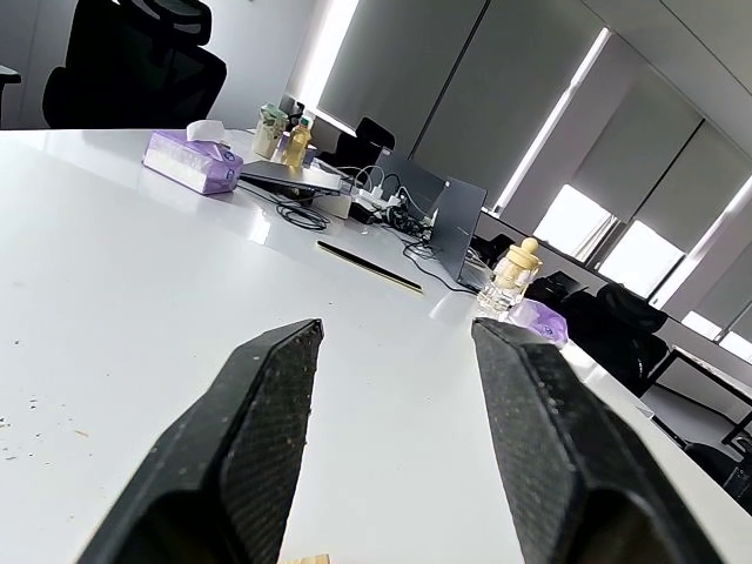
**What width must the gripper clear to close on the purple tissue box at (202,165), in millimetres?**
69 millimetres

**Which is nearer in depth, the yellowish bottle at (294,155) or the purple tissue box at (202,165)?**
the purple tissue box

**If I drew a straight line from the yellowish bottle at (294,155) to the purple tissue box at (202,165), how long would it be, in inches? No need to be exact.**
24 inches

